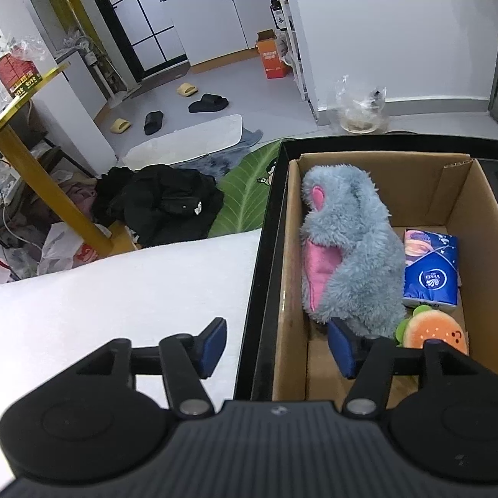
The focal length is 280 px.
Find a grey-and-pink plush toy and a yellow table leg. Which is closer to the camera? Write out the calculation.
Grey-and-pink plush toy: at (354, 249), depth ≈ 17.4 cm
Yellow table leg: at (48, 183), depth ≈ 66.2 cm
Comparison: 17.4 < 66.2
Closer: grey-and-pink plush toy
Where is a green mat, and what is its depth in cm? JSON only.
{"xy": [243, 191], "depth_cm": 100.6}
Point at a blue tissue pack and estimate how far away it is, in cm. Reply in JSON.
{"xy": [430, 268], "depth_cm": 21.2}
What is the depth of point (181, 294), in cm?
29.3
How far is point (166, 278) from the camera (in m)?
0.309
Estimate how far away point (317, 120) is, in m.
1.150
